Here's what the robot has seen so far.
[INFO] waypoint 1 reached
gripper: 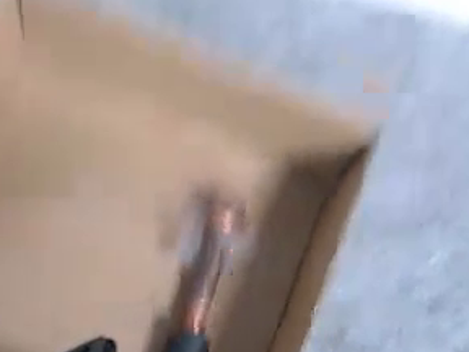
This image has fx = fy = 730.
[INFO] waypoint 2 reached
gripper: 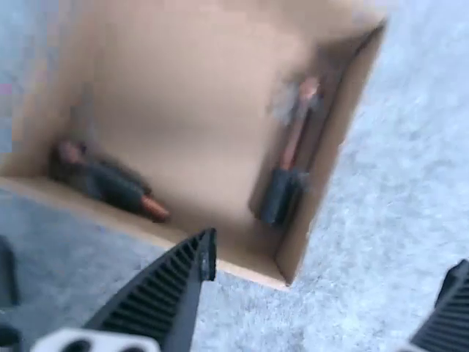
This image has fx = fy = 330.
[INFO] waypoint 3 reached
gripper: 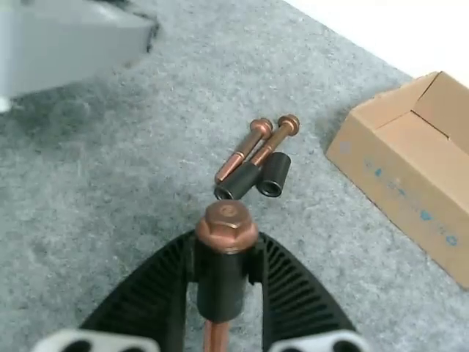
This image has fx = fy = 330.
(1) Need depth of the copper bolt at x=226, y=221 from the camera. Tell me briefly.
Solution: 10.1cm, roughly.
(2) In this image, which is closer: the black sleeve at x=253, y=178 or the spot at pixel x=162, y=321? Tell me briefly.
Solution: The nearer one is the spot at pixel x=162, y=321.
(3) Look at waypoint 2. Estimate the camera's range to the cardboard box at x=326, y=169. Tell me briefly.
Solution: About 17.3cm from the camera.
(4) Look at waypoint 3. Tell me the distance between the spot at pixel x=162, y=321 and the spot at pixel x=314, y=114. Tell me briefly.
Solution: Just about 27.3cm.
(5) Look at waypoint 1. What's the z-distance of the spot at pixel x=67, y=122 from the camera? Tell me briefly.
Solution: It's roughly 32.4cm from the lens.
